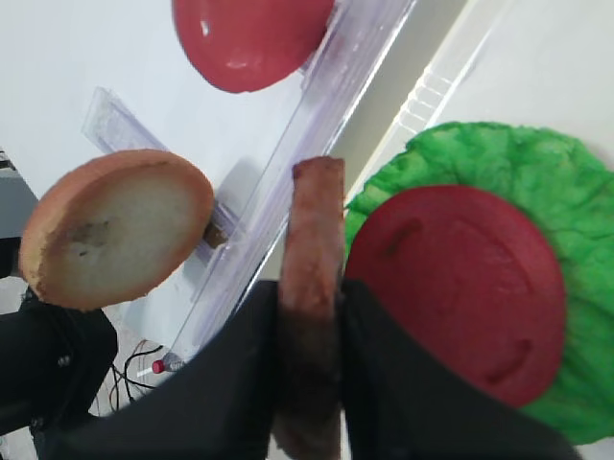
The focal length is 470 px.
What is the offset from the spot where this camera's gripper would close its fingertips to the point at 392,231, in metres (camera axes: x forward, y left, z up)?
(0.063, -0.033, 0.019)

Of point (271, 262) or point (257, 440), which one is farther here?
point (271, 262)

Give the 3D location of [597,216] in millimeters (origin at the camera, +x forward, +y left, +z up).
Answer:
(155, -95, 0)

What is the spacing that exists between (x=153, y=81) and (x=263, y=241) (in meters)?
0.134

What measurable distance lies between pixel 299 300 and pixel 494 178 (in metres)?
0.105

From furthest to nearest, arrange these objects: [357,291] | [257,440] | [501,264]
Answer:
[501,264], [357,291], [257,440]

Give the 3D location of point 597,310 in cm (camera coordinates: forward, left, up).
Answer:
(15.6, -9.5, -3.2)

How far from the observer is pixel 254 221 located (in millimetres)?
262

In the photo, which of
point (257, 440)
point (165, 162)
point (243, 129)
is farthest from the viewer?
point (243, 129)

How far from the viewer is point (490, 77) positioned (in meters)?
0.185

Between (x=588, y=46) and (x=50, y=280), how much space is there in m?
0.240

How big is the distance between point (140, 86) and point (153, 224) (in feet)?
0.389

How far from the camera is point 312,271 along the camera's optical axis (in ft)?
0.338

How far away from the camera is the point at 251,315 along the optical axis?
9.7 cm

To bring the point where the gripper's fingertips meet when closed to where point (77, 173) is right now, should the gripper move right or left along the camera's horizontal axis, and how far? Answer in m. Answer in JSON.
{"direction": "left", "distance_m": 0.100}

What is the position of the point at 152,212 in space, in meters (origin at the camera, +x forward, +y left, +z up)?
(0.237, 0.079, 0.002)

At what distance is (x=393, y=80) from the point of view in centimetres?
19.6

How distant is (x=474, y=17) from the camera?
0.187 metres

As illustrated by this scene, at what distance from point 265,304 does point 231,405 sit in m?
0.038

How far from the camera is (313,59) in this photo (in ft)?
0.721

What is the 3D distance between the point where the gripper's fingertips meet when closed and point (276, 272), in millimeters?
116

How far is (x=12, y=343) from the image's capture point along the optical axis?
35.2cm

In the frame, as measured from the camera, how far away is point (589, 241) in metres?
0.157

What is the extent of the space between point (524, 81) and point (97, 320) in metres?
0.352

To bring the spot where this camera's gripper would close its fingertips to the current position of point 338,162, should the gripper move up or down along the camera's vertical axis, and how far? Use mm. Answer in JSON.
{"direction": "up", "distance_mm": 39}

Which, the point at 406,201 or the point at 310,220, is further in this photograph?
the point at 406,201

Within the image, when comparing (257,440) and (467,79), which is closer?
(257,440)
